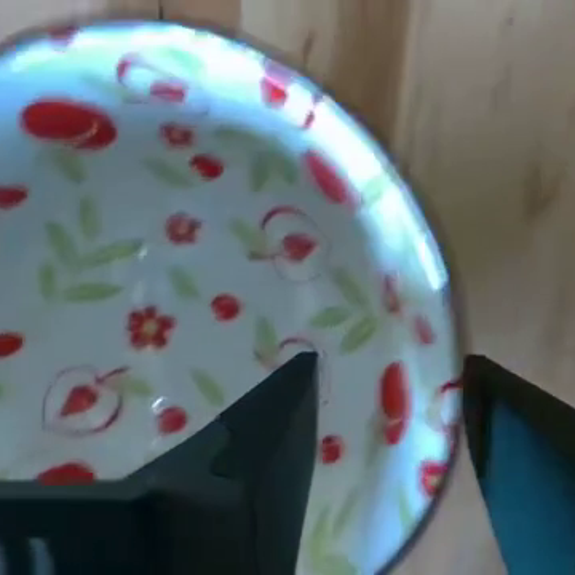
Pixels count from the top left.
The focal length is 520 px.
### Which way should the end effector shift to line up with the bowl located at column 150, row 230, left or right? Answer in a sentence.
Relative to my fingers, the bowl located at column 150, row 230 is on my left.

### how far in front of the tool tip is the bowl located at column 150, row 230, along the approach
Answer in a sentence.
Projected onto the approach axis, the distance from the fingertips to the bowl located at column 150, row 230 comes to 5.3 centimeters.

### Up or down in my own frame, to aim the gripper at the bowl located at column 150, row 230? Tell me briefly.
Move up.

